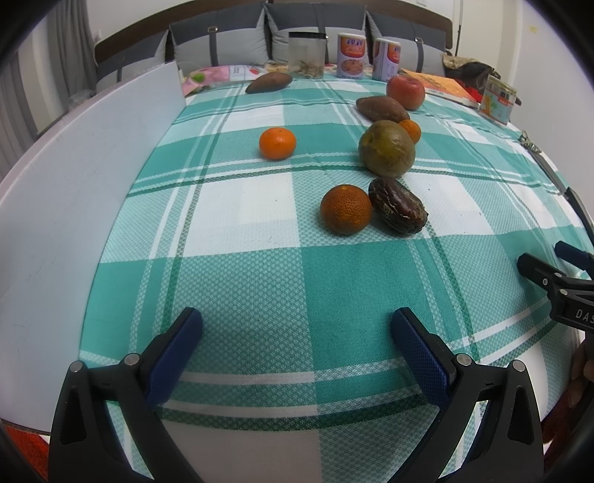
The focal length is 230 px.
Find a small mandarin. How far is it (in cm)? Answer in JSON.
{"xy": [277, 142], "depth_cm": 18.2}
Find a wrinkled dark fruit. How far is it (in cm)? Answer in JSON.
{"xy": [397, 210], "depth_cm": 12.4}
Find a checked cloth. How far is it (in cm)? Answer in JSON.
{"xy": [260, 282], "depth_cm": 12.4}
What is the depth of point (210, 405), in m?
0.08
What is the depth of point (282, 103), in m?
0.29
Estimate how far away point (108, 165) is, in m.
0.15
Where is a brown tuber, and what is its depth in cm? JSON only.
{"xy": [381, 109], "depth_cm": 22.8}
